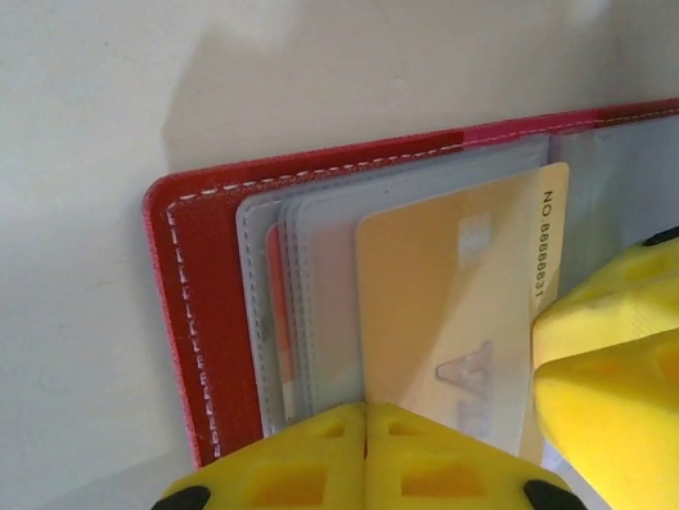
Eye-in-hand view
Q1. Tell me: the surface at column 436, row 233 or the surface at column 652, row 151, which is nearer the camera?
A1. The surface at column 436, row 233

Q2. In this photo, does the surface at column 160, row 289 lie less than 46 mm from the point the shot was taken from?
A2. No

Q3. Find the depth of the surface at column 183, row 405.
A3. 84 mm

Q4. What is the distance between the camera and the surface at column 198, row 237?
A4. 74 mm

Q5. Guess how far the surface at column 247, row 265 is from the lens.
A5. 78 mm

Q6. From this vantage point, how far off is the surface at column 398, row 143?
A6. 90 mm

